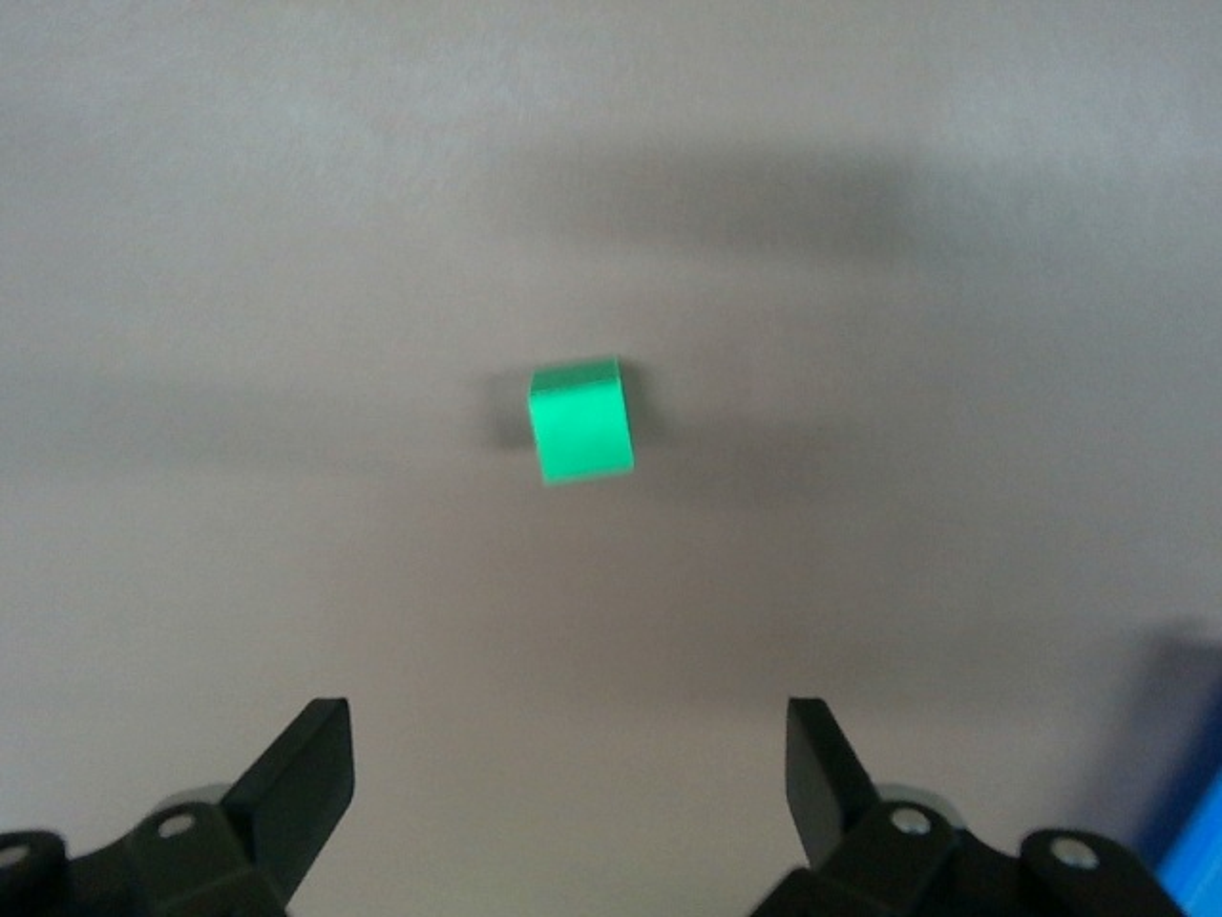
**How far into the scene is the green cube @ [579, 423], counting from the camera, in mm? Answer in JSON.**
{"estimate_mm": 270}

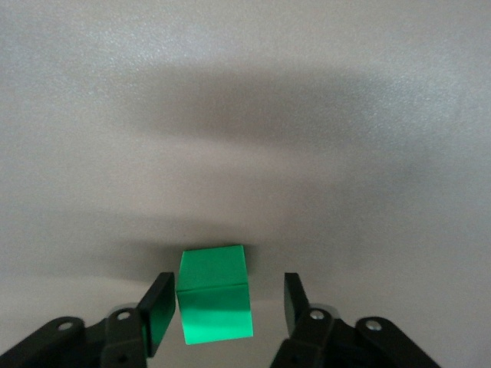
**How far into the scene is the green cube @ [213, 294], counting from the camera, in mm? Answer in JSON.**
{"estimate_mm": 135}

